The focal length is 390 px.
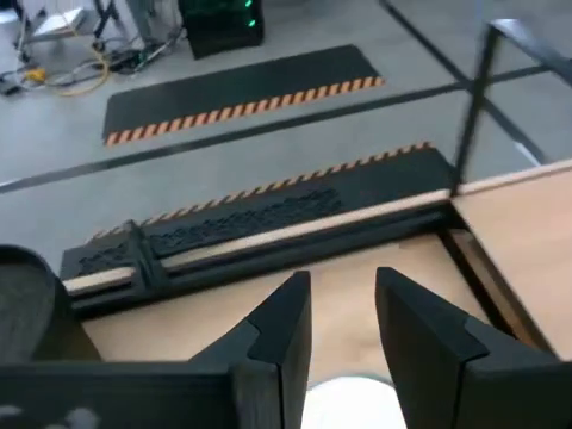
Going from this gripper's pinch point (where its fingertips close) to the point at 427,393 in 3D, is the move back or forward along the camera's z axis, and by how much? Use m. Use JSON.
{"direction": "back", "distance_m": 0.039}

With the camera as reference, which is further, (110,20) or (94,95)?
(110,20)

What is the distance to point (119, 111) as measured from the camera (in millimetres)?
2086

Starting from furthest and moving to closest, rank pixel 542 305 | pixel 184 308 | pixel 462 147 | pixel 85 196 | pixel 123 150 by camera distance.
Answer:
pixel 123 150 → pixel 85 196 → pixel 184 308 → pixel 462 147 → pixel 542 305

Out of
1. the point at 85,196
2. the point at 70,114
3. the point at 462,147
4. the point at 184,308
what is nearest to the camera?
the point at 462,147

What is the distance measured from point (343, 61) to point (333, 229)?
208.0 centimetres

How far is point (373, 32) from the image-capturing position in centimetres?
238.8

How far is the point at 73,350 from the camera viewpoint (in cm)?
23.3

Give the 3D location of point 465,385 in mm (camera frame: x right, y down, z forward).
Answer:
(27, 26, 56)

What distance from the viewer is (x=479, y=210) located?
0.285 m

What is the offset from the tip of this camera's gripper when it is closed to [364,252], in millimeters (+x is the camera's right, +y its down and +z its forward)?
(51, 12, 220)

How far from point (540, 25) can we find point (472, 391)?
2987 mm

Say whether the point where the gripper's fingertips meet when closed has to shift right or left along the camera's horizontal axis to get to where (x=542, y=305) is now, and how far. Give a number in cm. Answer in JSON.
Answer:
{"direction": "right", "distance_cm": 14.4}

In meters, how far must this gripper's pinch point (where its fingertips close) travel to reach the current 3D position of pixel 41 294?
0.195

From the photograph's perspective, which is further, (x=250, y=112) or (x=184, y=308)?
(x=250, y=112)

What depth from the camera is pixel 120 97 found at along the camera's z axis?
7.160 feet

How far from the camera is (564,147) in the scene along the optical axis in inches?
58.13

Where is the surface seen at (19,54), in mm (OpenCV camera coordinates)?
(-1741, -1050, 2609)

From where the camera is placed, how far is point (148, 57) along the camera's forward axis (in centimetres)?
246.7

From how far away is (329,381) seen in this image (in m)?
0.262

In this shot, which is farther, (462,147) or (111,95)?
(111,95)

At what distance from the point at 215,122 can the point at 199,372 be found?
1.974m

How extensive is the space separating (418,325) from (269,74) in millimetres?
2251

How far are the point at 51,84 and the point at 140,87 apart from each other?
572mm

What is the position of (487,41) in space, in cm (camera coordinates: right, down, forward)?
(11.5, -9.9, 21.3)

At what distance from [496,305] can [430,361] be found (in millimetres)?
254

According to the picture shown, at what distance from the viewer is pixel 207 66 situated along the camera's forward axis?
7.646 feet
